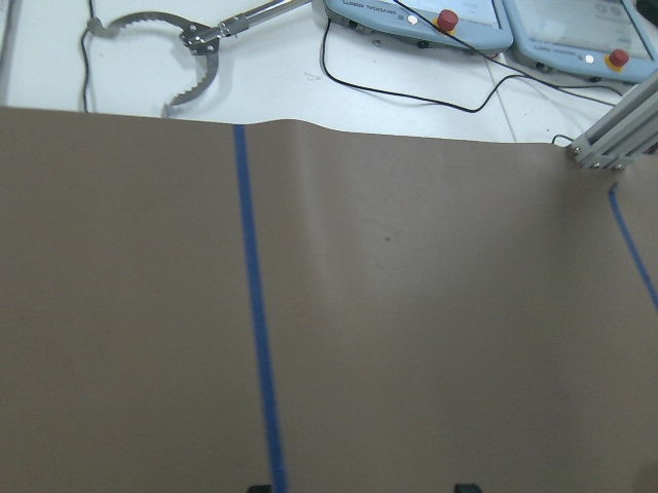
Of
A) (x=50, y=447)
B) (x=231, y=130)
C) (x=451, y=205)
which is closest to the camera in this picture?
(x=50, y=447)

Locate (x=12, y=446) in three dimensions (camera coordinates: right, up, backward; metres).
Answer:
(-0.189, -0.118, -0.283)

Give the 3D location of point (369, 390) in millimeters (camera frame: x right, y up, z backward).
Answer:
(30, -106, -357)

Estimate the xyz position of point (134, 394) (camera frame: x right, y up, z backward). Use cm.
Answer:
(-12.8, -9.6, -31.3)

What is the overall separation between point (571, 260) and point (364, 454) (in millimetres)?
284

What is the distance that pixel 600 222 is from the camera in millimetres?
503

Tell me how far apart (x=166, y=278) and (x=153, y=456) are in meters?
0.121

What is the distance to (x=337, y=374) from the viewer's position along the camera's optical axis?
356 millimetres

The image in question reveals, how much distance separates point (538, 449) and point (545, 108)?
544 mm

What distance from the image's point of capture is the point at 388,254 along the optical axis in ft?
1.360

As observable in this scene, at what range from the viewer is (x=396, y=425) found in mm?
351

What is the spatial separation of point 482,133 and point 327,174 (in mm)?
334

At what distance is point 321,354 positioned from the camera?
1.178 feet

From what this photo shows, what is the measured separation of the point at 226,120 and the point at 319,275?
26.9 centimetres

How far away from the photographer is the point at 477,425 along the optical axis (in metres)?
0.368

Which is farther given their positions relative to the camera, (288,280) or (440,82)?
(440,82)

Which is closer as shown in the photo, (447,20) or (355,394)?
(355,394)

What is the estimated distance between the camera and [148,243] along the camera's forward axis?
36.0 centimetres

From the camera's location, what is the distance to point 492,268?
43.9 cm

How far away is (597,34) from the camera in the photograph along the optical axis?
813mm

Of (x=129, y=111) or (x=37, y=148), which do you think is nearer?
(x=37, y=148)

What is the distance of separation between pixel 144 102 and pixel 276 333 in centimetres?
34.0

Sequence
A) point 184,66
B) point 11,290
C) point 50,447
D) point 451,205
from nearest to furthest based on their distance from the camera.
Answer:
point 50,447
point 11,290
point 451,205
point 184,66
